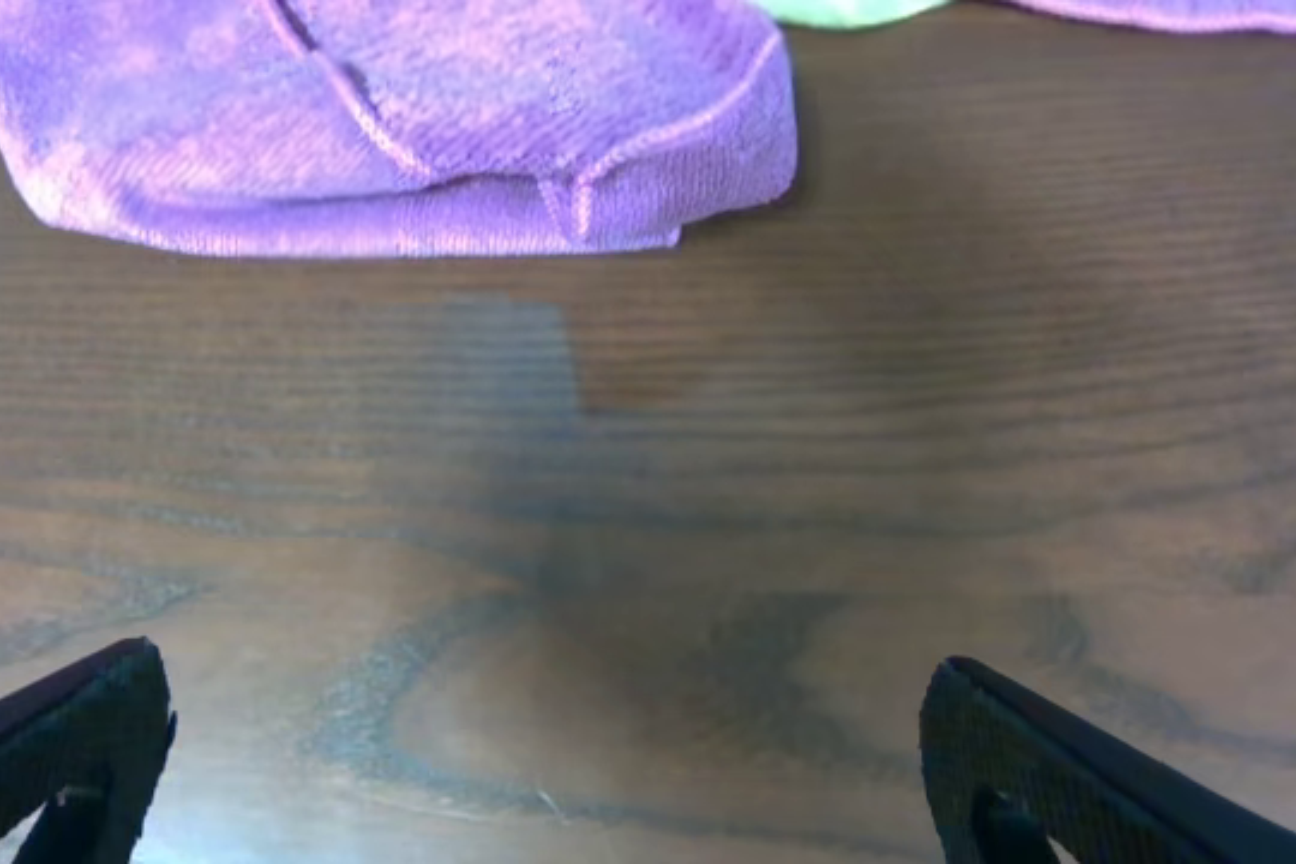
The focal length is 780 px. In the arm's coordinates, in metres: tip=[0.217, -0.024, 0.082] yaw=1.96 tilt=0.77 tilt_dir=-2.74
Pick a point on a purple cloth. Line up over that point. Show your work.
Purple cloth: at (224, 128)
Spot straight below the gripper: (546, 711)
Error right in the image ≈ -0.080 m
Error up in the image ≈ 0.135 m
Image right, in the arm's axes = (cos(yaw), sin(yaw)) = (cos(1.96), sin(1.96)) = (-0.379, 0.925)
Image up, in the arm's axes = (-sin(yaw), cos(yaw)) = (-0.925, -0.379)
Move = error right * image right + error up * image up = -0.080 * (-0.379, 0.925) + 0.135 * (-0.925, -0.379) = (-0.095, -0.125) m
Target = tip + move = (0.217, -0.024) + (-0.095, -0.125) = (0.122, -0.149) m
Length of the move = sqrt((-0.095)^2 + (-0.125)^2) = 0.157 m
Lined up to begin with (within 0.02 m)? 0.157 >= 0.02, so no
